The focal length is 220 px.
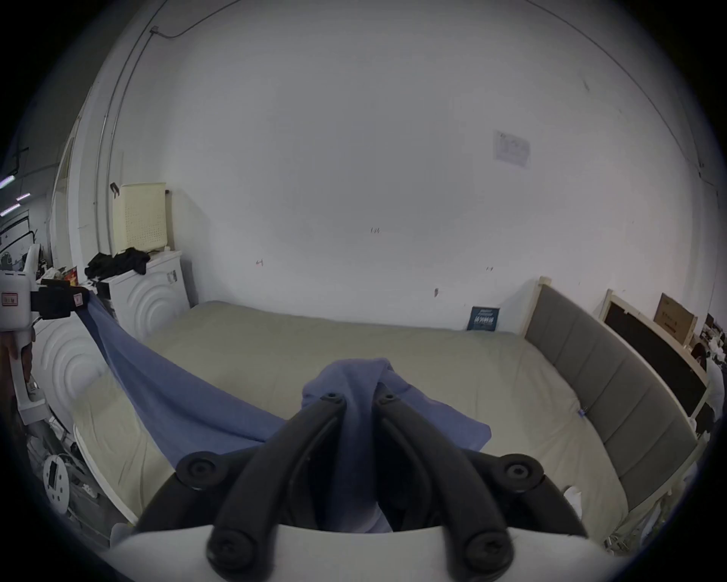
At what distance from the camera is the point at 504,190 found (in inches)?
33.13

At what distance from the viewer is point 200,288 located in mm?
1265

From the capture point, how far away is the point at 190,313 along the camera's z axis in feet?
3.283

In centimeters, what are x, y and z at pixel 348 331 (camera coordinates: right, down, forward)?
(-7.5, 19.3, 102.1)

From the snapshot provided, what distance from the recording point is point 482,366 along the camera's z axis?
30.58 inches

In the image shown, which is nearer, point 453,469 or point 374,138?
point 453,469

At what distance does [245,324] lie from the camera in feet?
3.259

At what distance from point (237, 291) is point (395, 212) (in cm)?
105.8

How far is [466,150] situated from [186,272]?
1.914 metres

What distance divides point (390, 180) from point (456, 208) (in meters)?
0.335

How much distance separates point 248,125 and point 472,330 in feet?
5.547

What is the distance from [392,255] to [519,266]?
0.705 m

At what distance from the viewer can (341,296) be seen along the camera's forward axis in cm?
113.9

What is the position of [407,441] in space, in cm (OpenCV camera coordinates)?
(1.5, 5.1, 6.1)

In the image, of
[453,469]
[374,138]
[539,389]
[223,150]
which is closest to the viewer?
[453,469]

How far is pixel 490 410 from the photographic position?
22.07 inches

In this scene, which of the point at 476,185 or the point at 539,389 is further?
the point at 476,185

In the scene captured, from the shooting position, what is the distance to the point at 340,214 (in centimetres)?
99.3

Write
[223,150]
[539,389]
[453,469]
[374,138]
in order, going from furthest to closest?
[223,150] > [374,138] > [539,389] > [453,469]

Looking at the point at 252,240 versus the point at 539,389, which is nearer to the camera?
the point at 539,389

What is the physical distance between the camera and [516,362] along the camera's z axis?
0.774 meters

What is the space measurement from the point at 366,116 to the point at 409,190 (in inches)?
16.93

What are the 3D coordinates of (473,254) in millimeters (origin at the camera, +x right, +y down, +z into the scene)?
(550, -183, 978)
